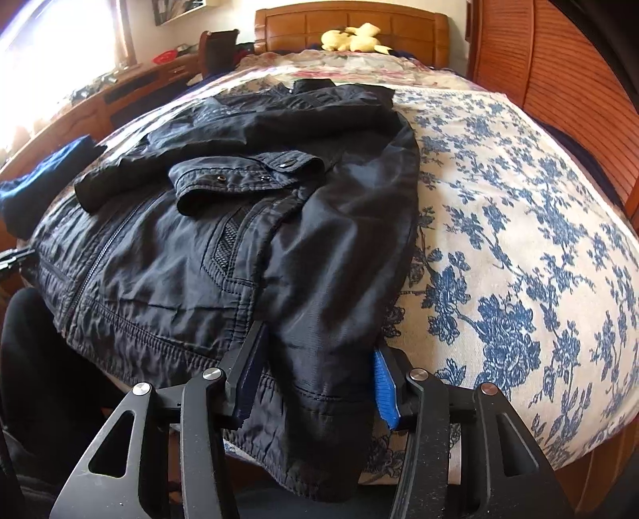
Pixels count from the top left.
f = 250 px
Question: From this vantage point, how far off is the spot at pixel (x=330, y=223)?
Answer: About 0.135 meters

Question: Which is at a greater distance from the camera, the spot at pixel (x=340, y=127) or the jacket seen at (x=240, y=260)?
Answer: The spot at pixel (x=340, y=127)

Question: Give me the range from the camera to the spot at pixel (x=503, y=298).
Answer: About 0.122 meters

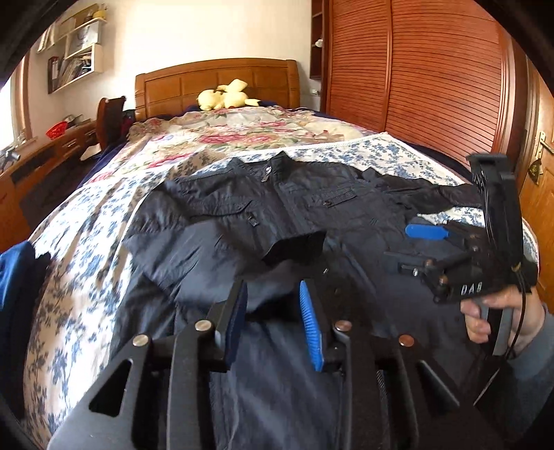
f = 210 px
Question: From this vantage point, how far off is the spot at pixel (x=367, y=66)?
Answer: About 0.945 meters

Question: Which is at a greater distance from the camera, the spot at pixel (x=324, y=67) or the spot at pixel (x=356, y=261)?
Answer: The spot at pixel (x=324, y=67)

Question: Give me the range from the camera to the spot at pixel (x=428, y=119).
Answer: About 0.709 meters

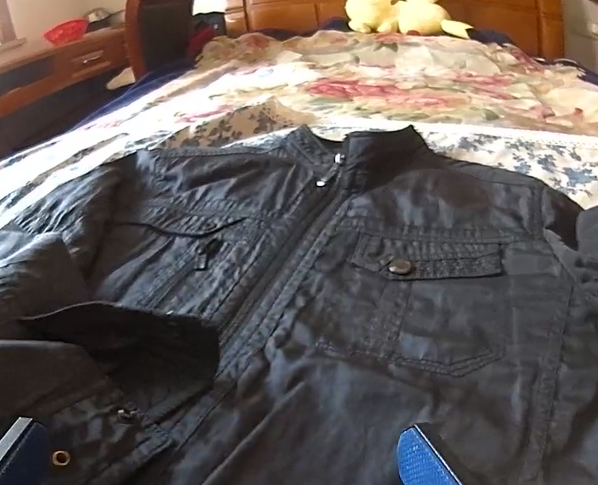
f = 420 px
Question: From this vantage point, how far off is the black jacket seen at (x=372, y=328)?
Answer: About 0.244 meters

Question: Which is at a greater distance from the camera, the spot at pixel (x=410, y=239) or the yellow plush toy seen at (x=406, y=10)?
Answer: The yellow plush toy seen at (x=406, y=10)

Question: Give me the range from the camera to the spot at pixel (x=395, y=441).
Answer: About 0.170 meters

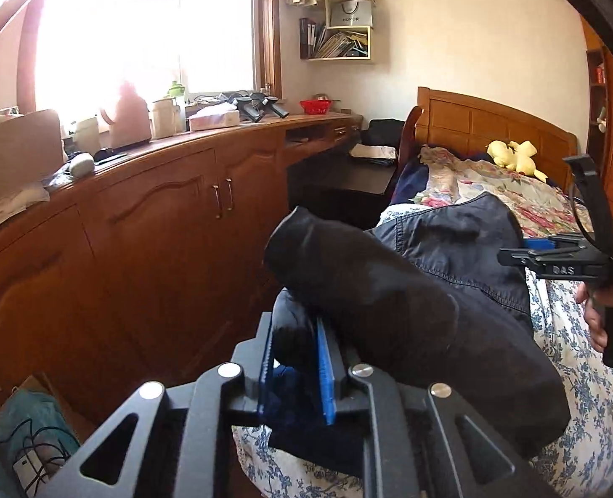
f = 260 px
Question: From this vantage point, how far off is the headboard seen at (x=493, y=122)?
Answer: About 1.374 meters

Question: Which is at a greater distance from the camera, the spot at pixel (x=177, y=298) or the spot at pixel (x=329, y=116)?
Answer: The spot at pixel (x=329, y=116)

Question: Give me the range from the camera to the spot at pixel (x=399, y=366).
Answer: About 0.102 meters

